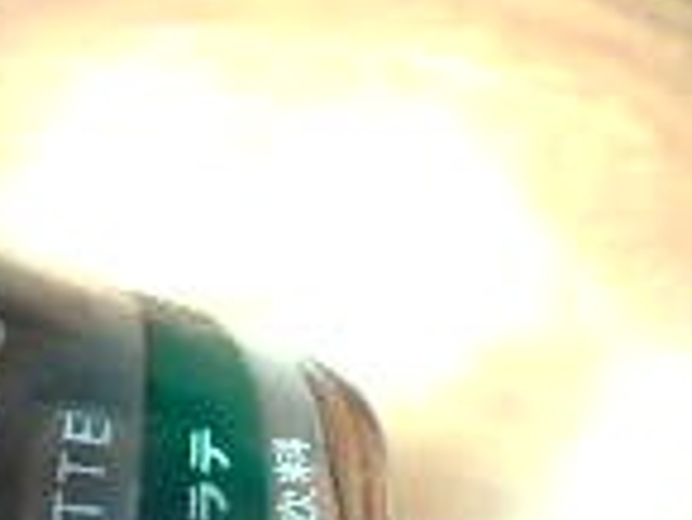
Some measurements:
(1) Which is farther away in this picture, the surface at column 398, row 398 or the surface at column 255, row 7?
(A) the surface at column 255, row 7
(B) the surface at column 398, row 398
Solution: A
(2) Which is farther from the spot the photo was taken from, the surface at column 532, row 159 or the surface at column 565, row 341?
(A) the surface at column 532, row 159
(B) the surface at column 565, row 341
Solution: A
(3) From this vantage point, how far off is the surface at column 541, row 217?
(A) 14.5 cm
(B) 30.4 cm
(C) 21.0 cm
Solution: A
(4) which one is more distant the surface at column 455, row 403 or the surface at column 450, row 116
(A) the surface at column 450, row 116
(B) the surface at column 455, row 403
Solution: A
